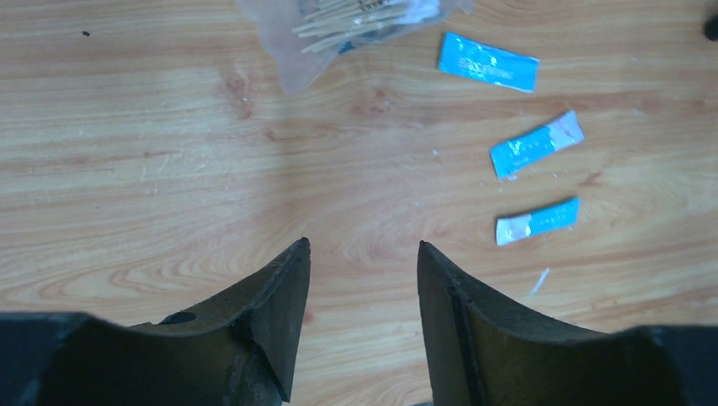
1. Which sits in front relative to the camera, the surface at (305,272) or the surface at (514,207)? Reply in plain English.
Out of the surface at (305,272) and the surface at (514,207), closest to the camera is the surface at (305,272).
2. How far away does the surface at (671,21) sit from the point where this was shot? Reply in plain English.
The surface at (671,21) lies at roughly 0.275 metres from the camera.
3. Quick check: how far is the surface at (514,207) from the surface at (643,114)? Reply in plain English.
A string stretched from the surface at (514,207) to the surface at (643,114) would measure 0.130 metres.
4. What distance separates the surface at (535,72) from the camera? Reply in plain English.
The camera is separated from the surface at (535,72) by 0.261 metres.
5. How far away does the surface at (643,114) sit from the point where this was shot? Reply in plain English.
The z-distance from the camera to the surface at (643,114) is 0.295 metres.
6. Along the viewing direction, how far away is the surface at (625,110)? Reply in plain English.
The picture puts the surface at (625,110) at a depth of 0.291 metres.
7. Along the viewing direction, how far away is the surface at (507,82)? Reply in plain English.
The surface at (507,82) has a depth from the camera of 0.259 metres.
